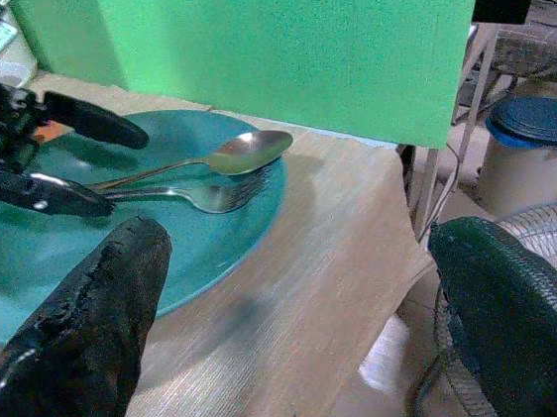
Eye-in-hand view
Q: Range to the point at [314, 129]?
A: The point at [314, 129] sits about 0.378 metres away.
Q: Between the point at [412, 384] and the point at [319, 311], what's closest to the camera?
A: The point at [319, 311] sits closer.
Q: Could you work out the distance between the point at [314, 129] and the point at [412, 384]?
A: About 0.703 metres.
Q: Please give distance of the point at [319, 311] from the point at [231, 54].
A: 0.253 metres or so.
Q: Which of the point at [429, 365] or the point at [269, 185] is the shorter distance from the camera?
A: The point at [269, 185] is nearer.
Q: Which one is more distant from the lens: the point at [100, 322] or the point at [231, 54]?
A: The point at [231, 54].
Q: Between the point at [100, 322] and the point at [429, 365], how far is it?
A: approx 0.948 metres
